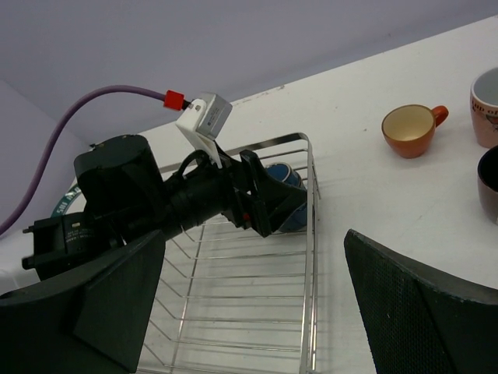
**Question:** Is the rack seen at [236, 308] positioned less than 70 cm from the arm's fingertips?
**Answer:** yes

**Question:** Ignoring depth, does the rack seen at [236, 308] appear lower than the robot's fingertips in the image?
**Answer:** Yes.

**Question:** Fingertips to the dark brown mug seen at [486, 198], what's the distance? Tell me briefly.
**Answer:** The dark brown mug seen at [486, 198] is located 28.1 cm from the end effector's fingertips.

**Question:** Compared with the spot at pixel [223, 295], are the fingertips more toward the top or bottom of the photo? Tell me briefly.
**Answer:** The fingertips are nearer the top of the photo than the spot at pixel [223, 295].

